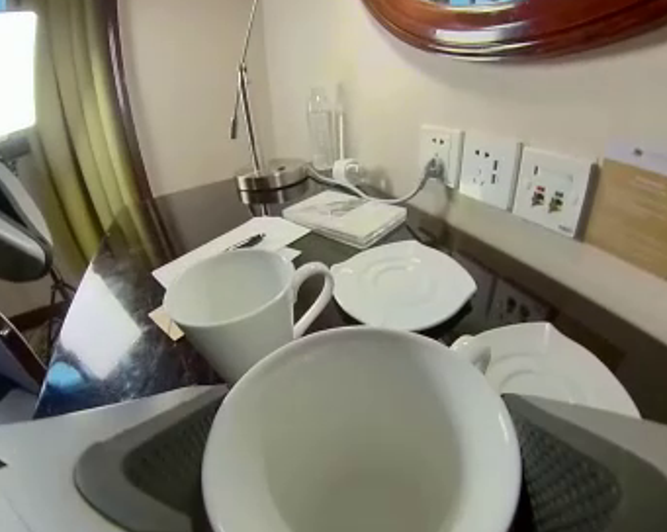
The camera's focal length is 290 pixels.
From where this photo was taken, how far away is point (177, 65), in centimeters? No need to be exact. ~96 centimeters.
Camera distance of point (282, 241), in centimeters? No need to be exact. ~43 centimeters.
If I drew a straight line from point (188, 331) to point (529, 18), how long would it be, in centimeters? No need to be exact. ~41 centimeters.
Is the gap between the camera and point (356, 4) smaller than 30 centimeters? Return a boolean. False
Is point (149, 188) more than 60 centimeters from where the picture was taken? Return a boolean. True
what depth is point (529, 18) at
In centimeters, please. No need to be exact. ~20 centimeters.
